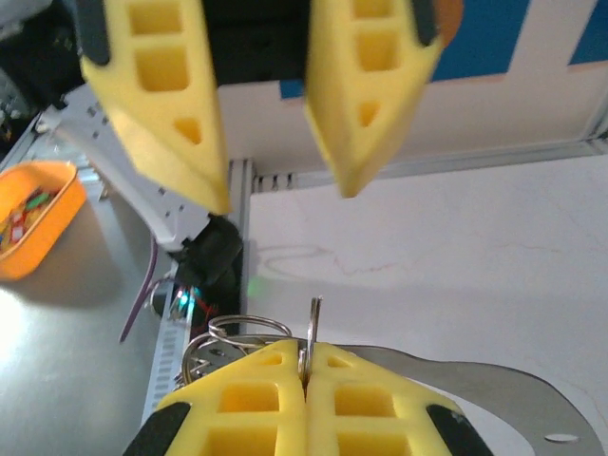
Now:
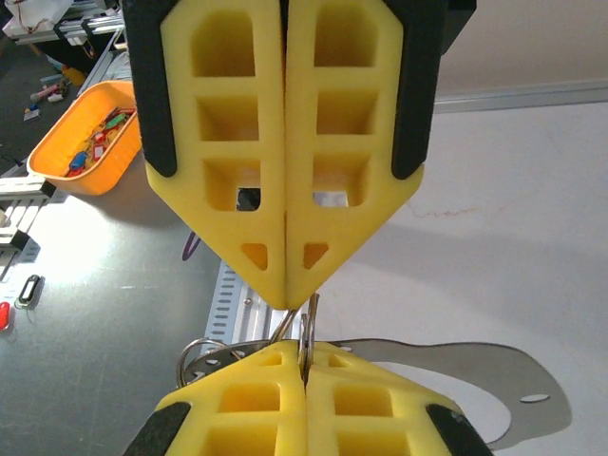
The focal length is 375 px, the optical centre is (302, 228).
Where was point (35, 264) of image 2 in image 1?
out of view
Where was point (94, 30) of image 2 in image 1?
[13, 112]
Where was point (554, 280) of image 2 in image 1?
[468, 320]
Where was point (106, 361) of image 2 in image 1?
out of view
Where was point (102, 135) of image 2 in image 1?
[21, 216]
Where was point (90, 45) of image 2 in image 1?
[8, 125]
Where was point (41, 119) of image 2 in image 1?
out of view
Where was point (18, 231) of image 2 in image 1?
out of view
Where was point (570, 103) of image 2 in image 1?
[459, 169]
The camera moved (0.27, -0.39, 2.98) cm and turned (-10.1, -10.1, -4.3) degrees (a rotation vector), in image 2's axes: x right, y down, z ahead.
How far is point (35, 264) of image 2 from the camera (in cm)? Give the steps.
Match in image 1: out of view, so can't triangulate
Depth by eye ≈ 62.0 cm
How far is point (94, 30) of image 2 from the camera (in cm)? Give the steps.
Match in image 1: (13, 112)
Lens distortion: small
Without the rotation = (13, 112) rotated by (10.1, 10.1, 4.3) degrees = (101, 34)
Shift in x = 101 − 94 = 7 px, too small to triangulate
Depth by eye ≈ 102.6 cm
